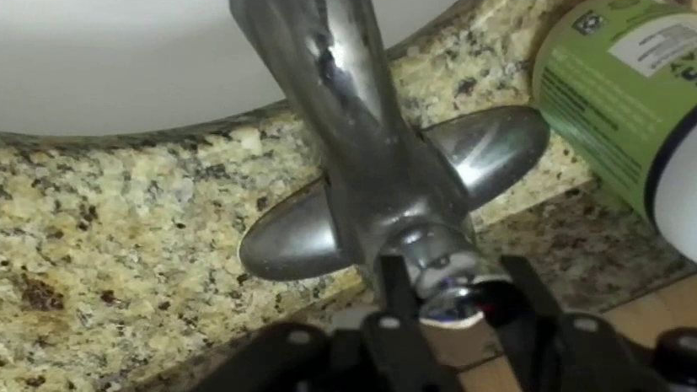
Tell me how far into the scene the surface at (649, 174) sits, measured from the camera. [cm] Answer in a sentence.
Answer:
The surface at (649, 174) sits 21 cm from the camera.
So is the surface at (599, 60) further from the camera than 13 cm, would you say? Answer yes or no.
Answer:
Yes.
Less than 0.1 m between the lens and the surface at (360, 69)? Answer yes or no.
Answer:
No.
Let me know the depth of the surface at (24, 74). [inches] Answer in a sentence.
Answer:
The z-distance from the camera to the surface at (24, 74) is 11 in.
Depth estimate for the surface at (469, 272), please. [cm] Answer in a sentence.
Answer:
In camera coordinates, the surface at (469, 272) has a depth of 16 cm.
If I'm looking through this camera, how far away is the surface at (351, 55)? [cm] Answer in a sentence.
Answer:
The camera is separated from the surface at (351, 55) by 19 cm.
